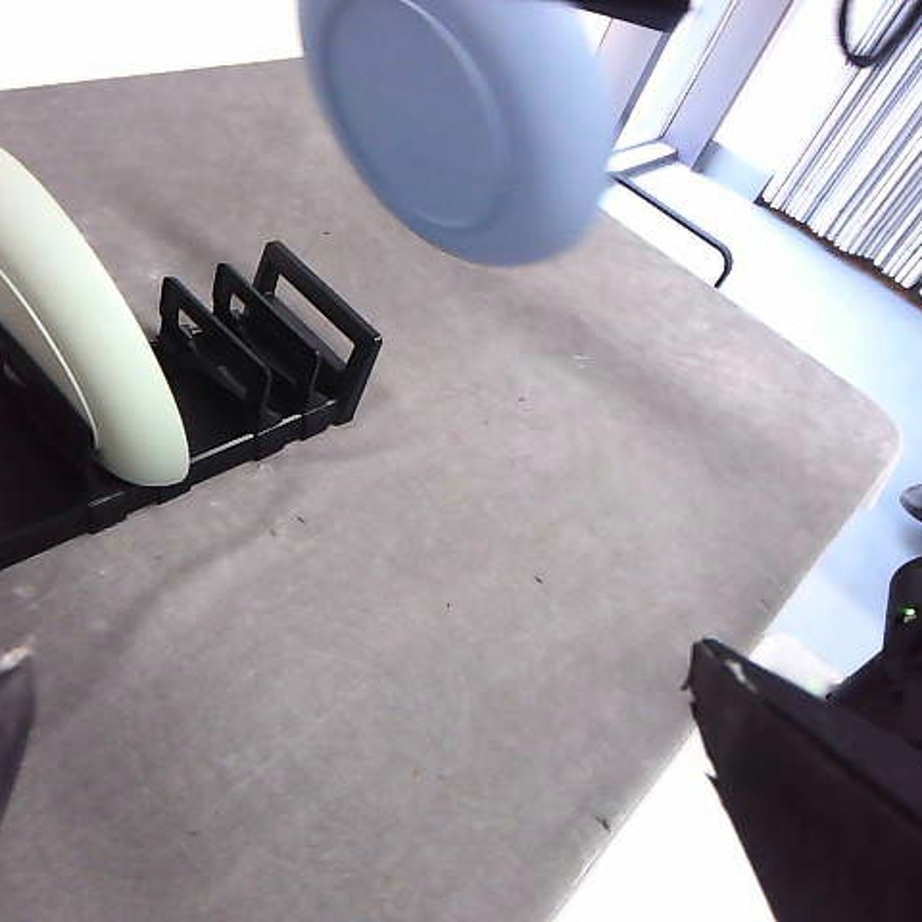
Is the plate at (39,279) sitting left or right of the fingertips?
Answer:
My answer: left.
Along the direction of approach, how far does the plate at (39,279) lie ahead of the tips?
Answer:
About 11.1 inches, forward only.
